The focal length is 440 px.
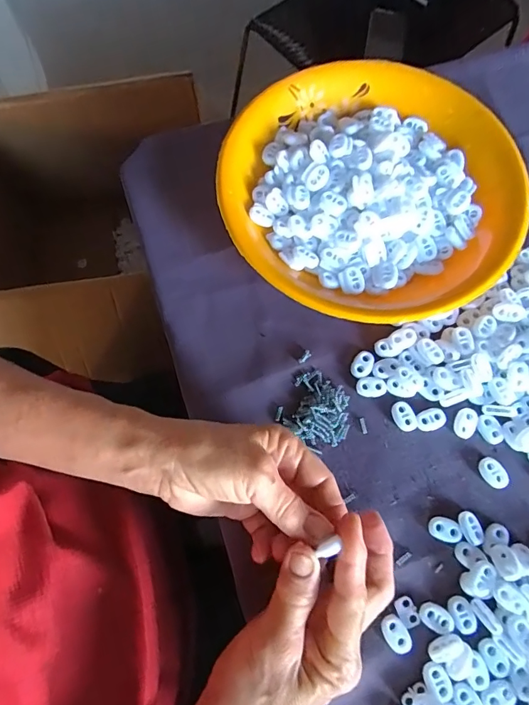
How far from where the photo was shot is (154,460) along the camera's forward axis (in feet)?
0.799

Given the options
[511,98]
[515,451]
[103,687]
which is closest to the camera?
[103,687]

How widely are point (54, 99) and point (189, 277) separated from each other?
57.9 centimetres

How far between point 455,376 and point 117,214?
0.876 metres

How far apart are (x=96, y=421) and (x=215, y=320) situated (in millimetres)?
134

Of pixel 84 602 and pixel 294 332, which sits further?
pixel 294 332

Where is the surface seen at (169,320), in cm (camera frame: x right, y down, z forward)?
(-7.8, -2.5, 35.6)

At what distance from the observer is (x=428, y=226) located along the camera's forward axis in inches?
14.21

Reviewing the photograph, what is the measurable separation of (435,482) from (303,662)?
156 mm

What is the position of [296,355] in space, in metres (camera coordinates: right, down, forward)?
(0.025, 0.003, 0.345)

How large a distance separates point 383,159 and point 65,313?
49.4cm

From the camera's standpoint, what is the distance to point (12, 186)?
2.919 feet

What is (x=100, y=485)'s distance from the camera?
0.316 metres

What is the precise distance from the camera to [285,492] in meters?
0.242

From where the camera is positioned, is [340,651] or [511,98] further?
[511,98]

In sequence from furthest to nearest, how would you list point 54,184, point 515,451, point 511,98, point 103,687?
point 54,184 > point 511,98 > point 515,451 > point 103,687

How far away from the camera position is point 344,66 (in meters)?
0.401

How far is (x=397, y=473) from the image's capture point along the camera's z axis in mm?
320

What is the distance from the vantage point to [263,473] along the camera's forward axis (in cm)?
23.5

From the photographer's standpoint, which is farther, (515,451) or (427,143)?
(427,143)

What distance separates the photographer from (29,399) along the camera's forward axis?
0.870 feet

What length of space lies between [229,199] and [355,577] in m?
0.281

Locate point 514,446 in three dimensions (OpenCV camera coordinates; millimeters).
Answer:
(184, 69, 324)
